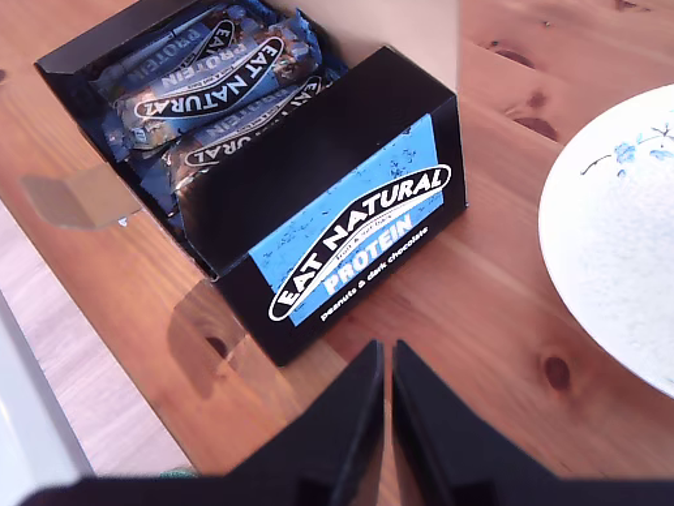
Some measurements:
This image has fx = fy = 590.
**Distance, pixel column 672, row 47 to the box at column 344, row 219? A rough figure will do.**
27 cm

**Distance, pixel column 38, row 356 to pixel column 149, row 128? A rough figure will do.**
15 cm

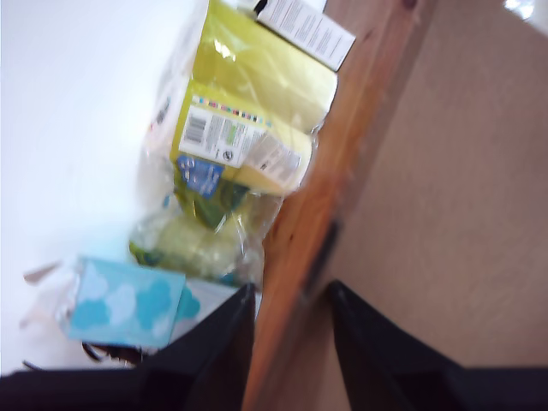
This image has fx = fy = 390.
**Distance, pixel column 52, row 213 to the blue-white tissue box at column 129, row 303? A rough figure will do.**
18 cm

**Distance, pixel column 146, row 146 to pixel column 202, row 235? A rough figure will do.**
14 cm

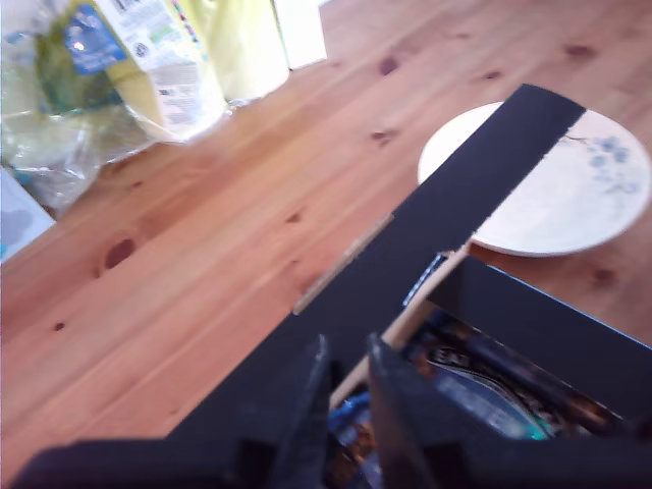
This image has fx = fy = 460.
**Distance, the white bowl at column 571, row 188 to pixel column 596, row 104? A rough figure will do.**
14 cm

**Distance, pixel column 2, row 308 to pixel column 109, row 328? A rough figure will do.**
14 cm

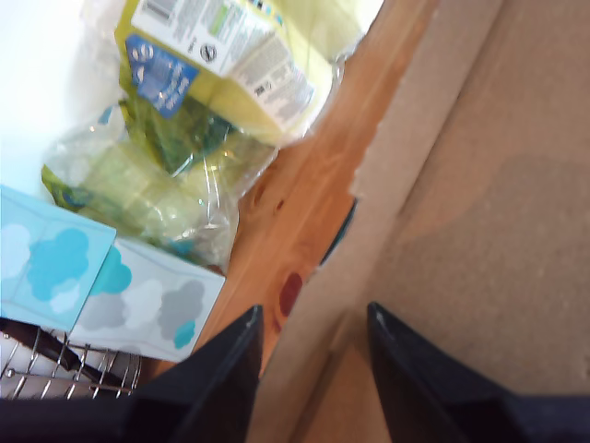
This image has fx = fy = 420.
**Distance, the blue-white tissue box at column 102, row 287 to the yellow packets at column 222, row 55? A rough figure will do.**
23 cm

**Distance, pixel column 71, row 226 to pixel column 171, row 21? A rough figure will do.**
19 cm

